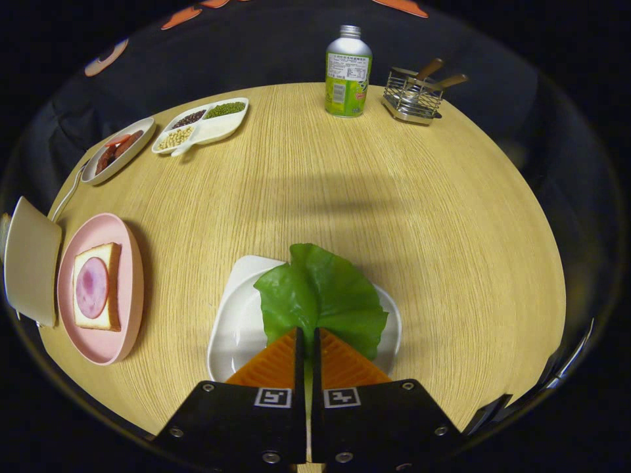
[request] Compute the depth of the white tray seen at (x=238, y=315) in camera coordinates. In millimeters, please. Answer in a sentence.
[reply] Relative to the camera, the white tray seen at (x=238, y=315) sits at a depth of 158 mm.
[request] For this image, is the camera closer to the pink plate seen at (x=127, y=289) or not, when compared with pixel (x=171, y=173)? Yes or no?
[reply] Yes.
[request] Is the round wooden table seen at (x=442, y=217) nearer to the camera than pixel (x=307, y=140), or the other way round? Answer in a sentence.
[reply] Out of pixel (x=307, y=140) and the round wooden table seen at (x=442, y=217), closest to the camera is the round wooden table seen at (x=442, y=217).
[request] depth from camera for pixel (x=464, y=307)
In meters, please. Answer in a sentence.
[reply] The camera is separated from pixel (x=464, y=307) by 0.160 m.
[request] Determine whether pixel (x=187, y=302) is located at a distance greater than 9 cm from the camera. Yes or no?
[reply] Yes.
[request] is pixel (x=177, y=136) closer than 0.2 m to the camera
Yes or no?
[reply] No.
